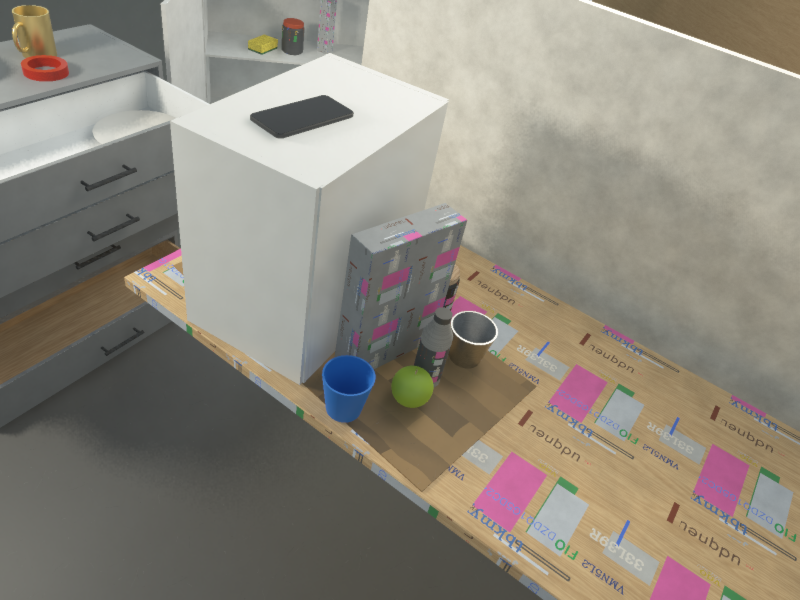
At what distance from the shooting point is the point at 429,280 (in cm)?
108.0

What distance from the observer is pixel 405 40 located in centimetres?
142.4

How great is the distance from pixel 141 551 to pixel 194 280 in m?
0.80

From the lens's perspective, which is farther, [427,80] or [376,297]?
[427,80]

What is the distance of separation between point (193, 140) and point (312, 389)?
1.488 ft

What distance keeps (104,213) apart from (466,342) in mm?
976

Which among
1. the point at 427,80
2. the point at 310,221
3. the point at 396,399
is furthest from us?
the point at 427,80

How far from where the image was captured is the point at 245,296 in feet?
3.39

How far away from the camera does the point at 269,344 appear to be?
1072 mm

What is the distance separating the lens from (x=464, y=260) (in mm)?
1446

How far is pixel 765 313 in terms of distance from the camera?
4.051 ft

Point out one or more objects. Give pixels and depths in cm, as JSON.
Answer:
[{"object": "box", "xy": [397, 283], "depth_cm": 102.0}]

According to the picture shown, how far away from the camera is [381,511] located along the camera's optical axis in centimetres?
167.0

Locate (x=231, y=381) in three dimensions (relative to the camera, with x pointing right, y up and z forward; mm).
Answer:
(-516, -249, 1912)

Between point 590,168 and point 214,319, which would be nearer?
point 214,319

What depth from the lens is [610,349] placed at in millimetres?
1298

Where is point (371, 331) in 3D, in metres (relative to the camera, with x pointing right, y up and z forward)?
(-0.048, -0.053, 1.059)

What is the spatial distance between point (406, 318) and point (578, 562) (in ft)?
1.55
